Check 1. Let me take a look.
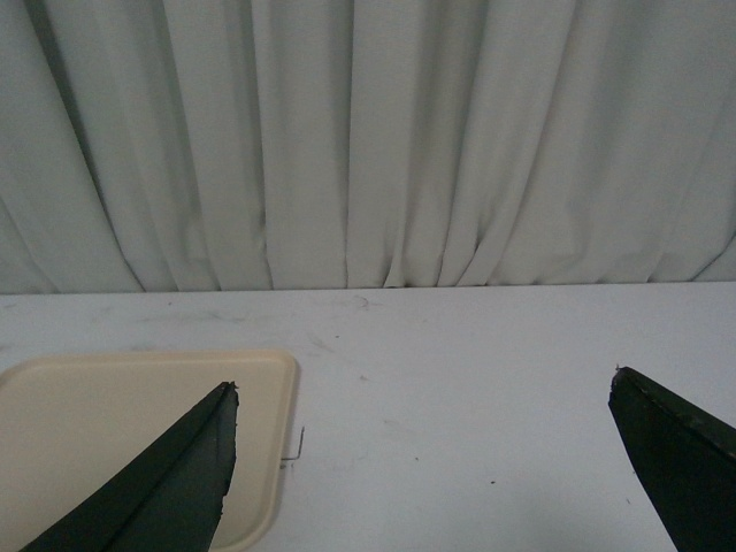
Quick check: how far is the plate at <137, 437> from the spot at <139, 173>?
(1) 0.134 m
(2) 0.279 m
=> (2)
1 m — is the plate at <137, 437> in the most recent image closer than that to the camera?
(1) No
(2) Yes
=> (2)
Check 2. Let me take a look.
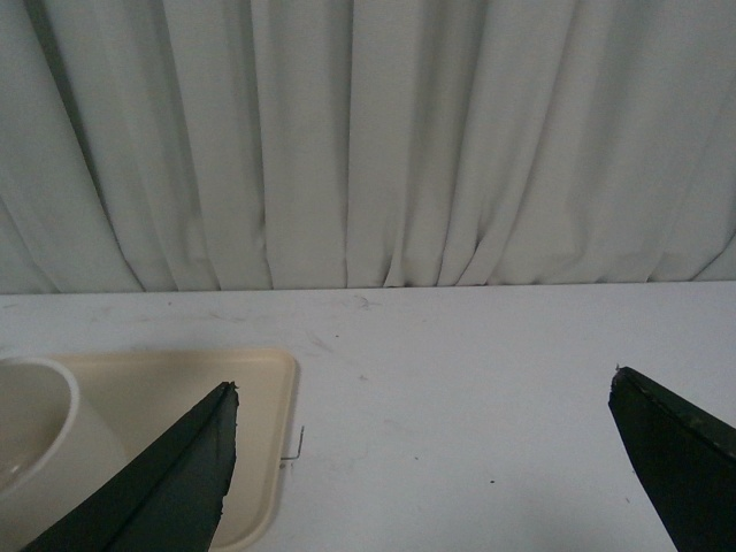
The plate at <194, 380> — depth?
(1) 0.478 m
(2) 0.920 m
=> (1)
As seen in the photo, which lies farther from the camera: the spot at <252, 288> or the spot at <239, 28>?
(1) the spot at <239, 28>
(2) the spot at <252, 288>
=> (2)
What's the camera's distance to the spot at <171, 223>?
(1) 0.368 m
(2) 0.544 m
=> (2)
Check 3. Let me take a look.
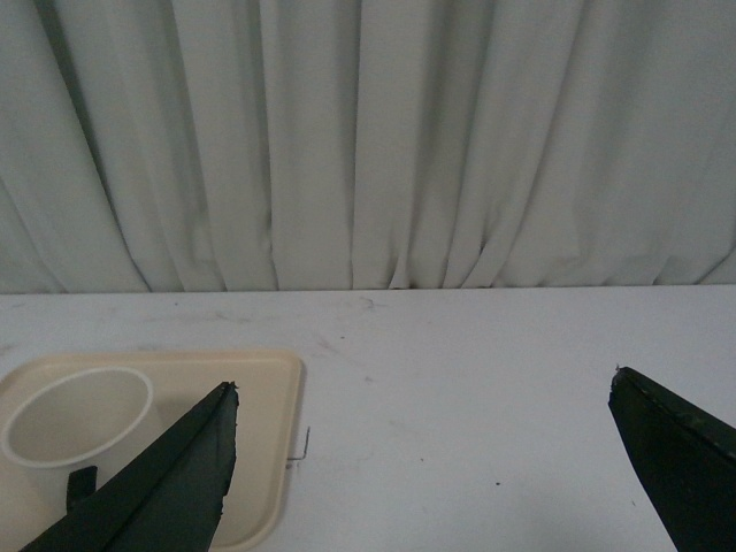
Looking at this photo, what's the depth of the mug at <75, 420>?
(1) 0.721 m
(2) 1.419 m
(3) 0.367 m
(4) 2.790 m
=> (3)
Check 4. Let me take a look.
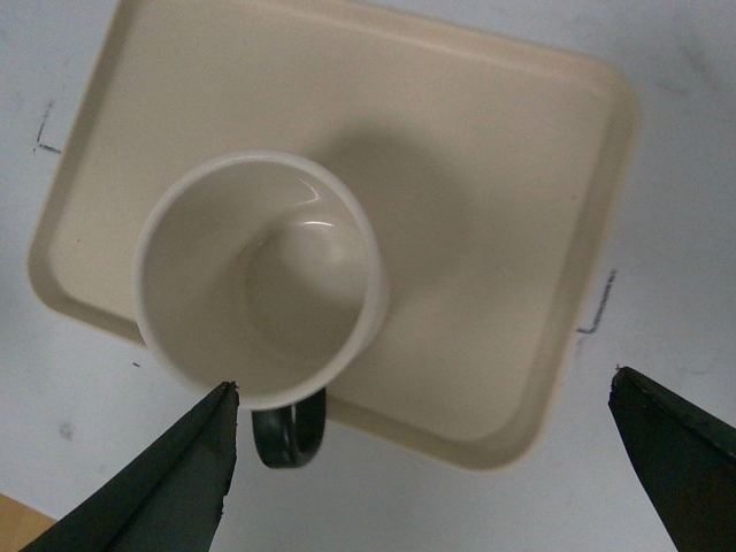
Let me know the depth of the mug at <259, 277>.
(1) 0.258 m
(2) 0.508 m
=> (1)
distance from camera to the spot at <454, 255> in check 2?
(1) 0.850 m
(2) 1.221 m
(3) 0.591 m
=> (3)
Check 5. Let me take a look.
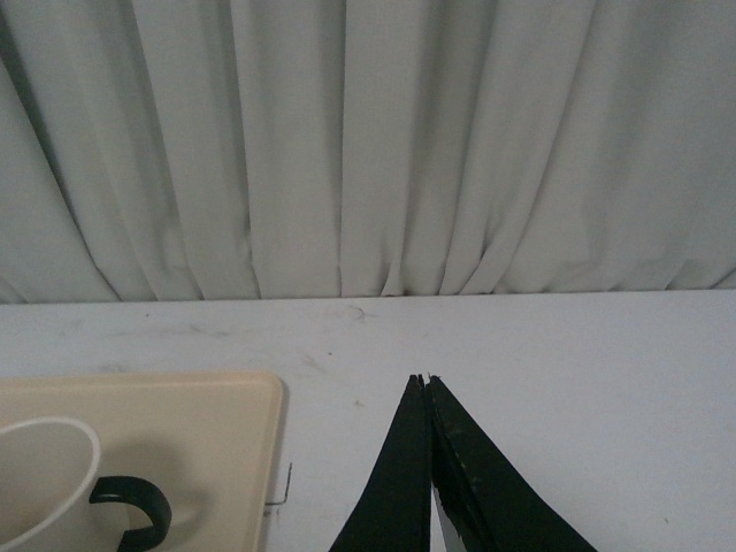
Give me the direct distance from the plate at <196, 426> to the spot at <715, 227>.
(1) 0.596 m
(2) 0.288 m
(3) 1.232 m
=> (1)
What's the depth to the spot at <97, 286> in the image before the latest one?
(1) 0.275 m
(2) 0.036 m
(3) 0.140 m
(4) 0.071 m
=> (1)
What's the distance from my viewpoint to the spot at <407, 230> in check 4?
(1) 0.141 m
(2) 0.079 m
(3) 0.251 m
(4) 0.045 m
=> (3)
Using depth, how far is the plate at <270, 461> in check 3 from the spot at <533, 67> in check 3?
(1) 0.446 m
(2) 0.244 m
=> (1)
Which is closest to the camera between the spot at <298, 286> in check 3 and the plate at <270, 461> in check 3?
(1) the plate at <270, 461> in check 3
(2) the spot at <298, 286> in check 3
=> (1)
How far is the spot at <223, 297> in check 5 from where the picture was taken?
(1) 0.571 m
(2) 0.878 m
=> (1)
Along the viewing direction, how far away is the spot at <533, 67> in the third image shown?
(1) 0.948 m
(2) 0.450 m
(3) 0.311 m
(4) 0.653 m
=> (2)
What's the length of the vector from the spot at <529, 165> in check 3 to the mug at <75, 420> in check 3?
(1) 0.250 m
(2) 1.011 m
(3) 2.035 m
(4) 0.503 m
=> (4)
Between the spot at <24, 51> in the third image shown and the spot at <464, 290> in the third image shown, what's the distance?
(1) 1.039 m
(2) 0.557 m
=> (2)
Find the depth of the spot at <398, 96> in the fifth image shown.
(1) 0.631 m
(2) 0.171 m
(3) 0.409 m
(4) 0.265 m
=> (3)
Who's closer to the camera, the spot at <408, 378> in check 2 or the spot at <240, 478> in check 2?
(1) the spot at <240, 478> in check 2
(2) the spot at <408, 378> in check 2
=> (1)
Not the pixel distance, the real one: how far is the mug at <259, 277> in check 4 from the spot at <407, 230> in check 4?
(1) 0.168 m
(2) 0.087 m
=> (2)
